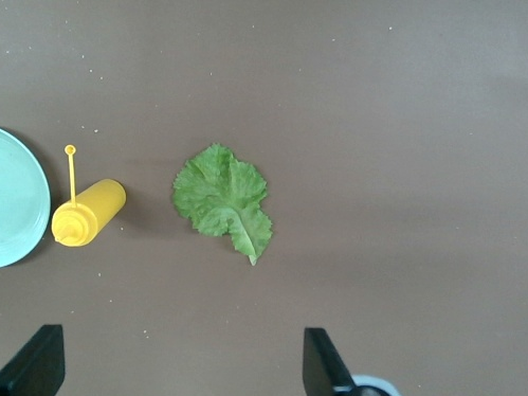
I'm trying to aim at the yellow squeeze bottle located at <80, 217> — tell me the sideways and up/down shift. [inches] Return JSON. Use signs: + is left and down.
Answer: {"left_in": 4.8, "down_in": -0.1}
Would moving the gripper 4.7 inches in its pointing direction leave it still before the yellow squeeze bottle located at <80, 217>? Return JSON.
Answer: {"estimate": true}
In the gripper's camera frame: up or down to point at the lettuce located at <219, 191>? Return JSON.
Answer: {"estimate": "up"}
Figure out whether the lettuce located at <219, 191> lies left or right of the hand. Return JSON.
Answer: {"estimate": "right"}
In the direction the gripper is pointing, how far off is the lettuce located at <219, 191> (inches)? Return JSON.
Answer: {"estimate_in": 15.2}
